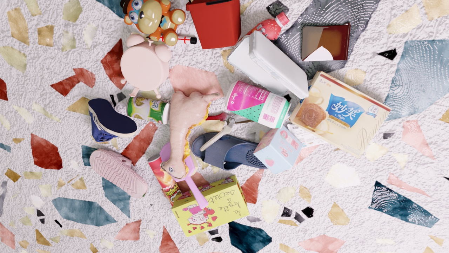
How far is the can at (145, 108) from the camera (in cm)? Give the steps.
Edge pixels: (127, 105), (169, 114)
Physical size across the view: about 12.9 cm
Size in the image = sqrt((169 - 127)^2 + (114 - 105)^2) = 43 px
Focal length: about 320 px
Distance = focal length * physical size / size in the image = 320 * 12.9 / 43 = 96.0 cm
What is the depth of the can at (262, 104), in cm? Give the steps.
Edge pixels: (227, 93), (285, 115)
Physical size across the view: about 16.8 cm
Size in the image = sqrt((285 - 227)^2 + (115 - 93)^2) = 62 px
Distance = focal length * physical size / size in the image = 320 * 16.8 / 62 = 86.7 cm
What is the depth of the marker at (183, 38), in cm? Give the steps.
Edge pixels: (145, 37), (197, 40)
Physical size across the view: about 14.2 cm
Size in the image = sqrt((197 - 145)^2 + (40 - 37)^2) = 52 px
Distance = focal length * physical size / size in the image = 320 * 14.2 / 52 = 87.4 cm
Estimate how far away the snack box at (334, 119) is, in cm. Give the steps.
Edge pixels: (300, 100), (372, 138)
Physical size across the view: about 21.4 cm
Size in the image = sqrt((372 - 300)^2 + (138 - 100)^2) = 81 px
Distance = focal length * physical size / size in the image = 320 * 21.4 / 81 = 84.5 cm
